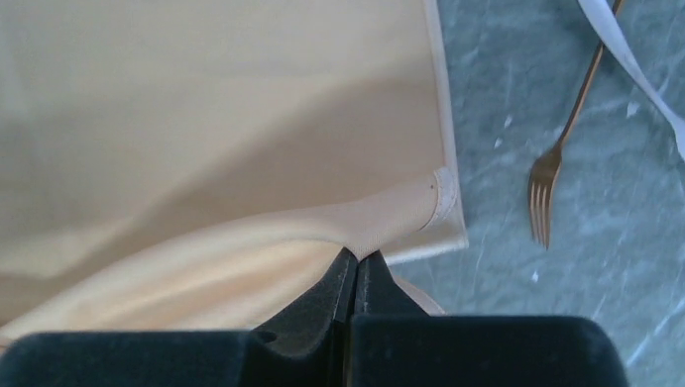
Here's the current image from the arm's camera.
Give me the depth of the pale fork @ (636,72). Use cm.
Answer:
About 23.9 cm.
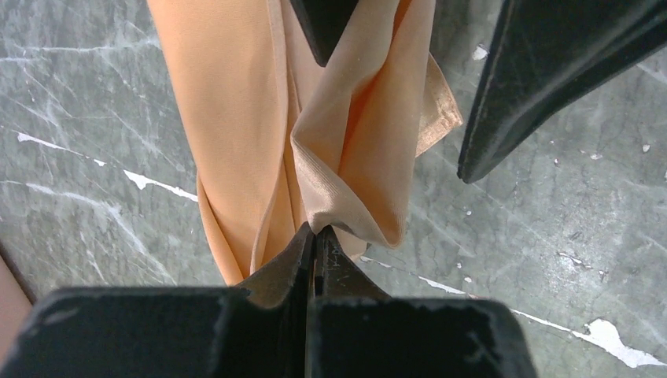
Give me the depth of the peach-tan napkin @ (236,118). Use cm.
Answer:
About 18.9 cm.
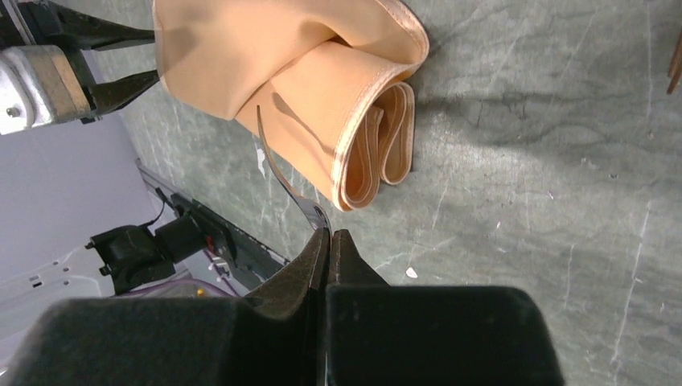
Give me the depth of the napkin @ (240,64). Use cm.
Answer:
About 22.9 cm.
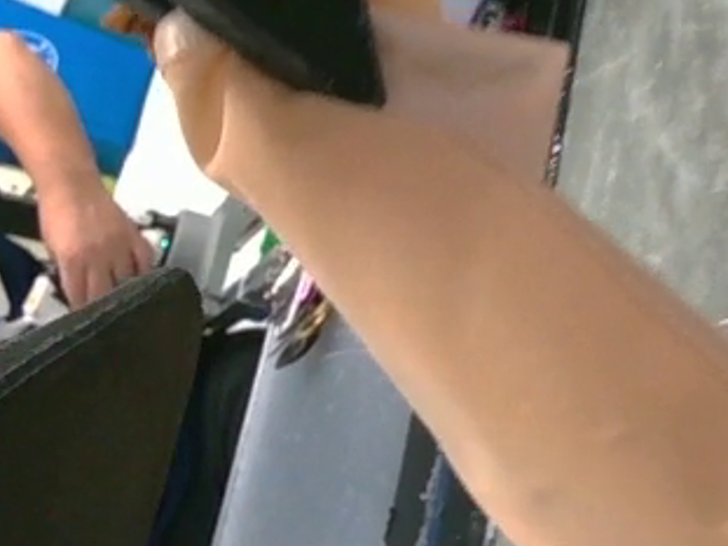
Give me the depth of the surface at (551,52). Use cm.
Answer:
About 27.1 cm.
